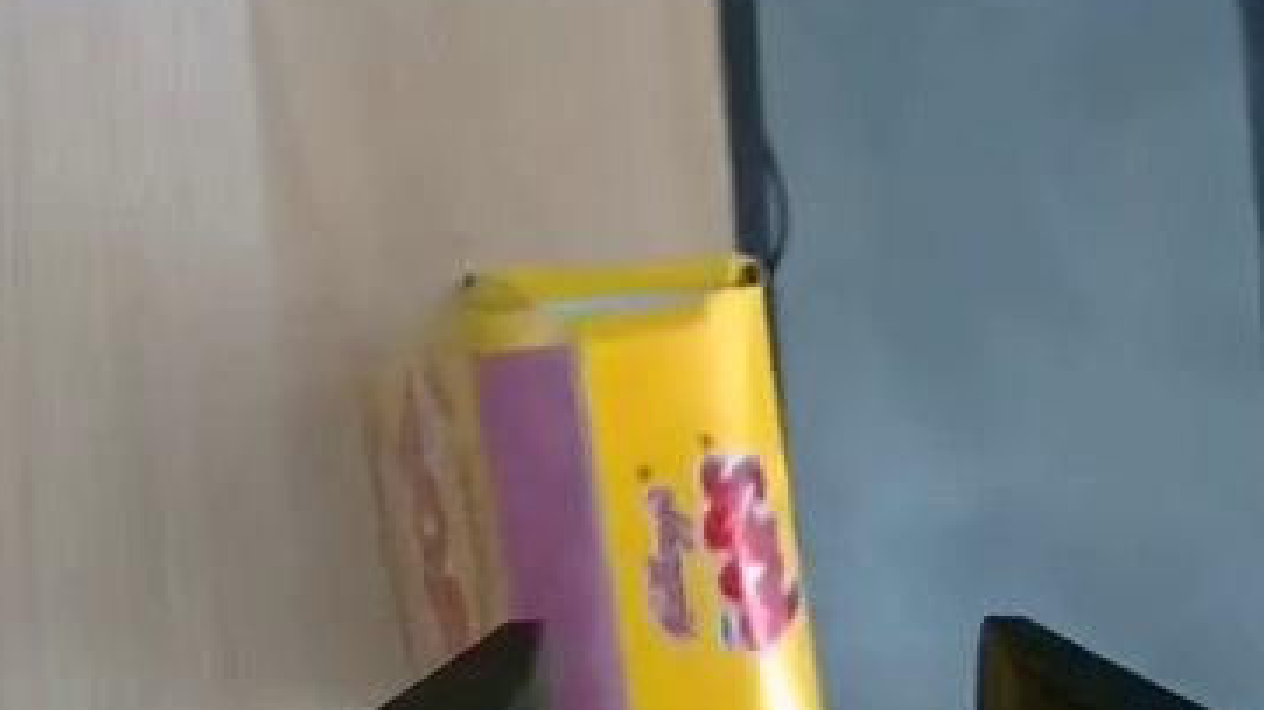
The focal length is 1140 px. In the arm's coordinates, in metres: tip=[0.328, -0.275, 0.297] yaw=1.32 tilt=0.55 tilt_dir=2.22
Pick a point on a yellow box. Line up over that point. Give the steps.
Yellow box: at (582, 466)
Going straight down, the gripper lands at: (674, 643)
Offset right in the picture ≈ -0.012 m
Offset up in the picture ≈ 0.021 m
Picture right, in the arm's axes = (cos(yaw), sin(yaw)) = (cos(1.32), sin(1.32)) = (0.248, 0.969)
Picture up, in the arm's axes = (-sin(yaw), cos(yaw)) = (-0.969, 0.248)
Move = offset right × picture right + offset up × picture up = -0.012 × (0.248, 0.969) + 0.021 × (-0.969, 0.248) = (-0.023, -0.006) m
New position = tip + move = (0.328, -0.275) + (-0.023, -0.006) = (0.305, -0.281) m
Distance to move = √((-0.023)² + (-0.006)²) = 0.024 m
Lined up before the move (within 0.02 m)? 0.024 ≥ 0.02, so no
